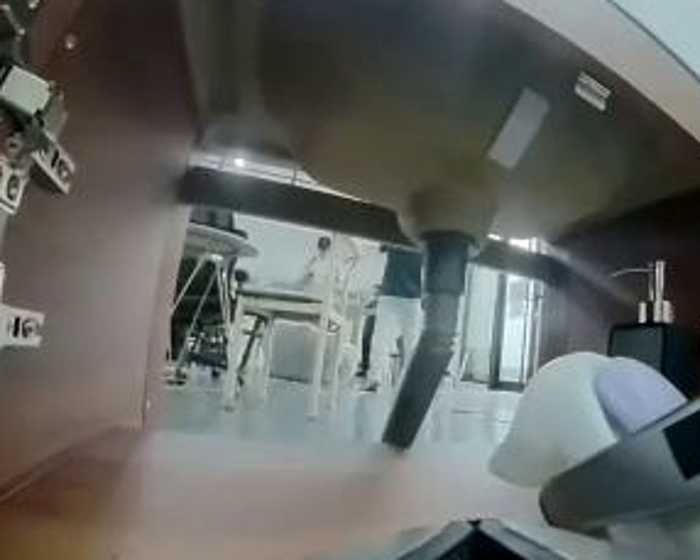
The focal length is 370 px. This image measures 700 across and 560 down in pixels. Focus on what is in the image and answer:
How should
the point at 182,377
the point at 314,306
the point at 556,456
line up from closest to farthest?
1. the point at 556,456
2. the point at 314,306
3. the point at 182,377

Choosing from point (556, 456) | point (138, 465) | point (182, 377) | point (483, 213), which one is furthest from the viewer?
point (182, 377)

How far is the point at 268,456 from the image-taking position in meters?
0.278

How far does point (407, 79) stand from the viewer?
0.251 m

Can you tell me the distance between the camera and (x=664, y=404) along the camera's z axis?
0.393 ft

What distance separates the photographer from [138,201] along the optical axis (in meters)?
0.327

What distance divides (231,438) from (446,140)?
0.305 meters

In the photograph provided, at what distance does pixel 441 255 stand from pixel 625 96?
0.189 metres

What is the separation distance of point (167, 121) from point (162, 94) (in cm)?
3.4

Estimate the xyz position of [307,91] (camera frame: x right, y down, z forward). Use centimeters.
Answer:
(-3.8, -14.7, 29.4)

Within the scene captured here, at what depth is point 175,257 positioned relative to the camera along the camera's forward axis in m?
0.464

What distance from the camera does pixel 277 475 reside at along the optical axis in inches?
9.30

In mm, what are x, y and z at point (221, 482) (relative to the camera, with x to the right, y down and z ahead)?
(-86, 121, 215)

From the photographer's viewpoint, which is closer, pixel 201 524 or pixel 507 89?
pixel 201 524

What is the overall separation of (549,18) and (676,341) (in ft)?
0.800

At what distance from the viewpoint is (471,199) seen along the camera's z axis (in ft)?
1.010

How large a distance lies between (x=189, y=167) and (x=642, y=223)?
22.66 inches

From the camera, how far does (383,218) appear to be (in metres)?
0.502

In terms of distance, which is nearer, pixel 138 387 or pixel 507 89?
pixel 507 89

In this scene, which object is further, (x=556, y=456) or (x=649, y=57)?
(x=649, y=57)

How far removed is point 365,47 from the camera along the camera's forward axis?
9.62 inches

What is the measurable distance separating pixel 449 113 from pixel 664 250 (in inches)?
13.17

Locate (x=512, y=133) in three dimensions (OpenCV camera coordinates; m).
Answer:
(0.116, -0.116, 0.260)
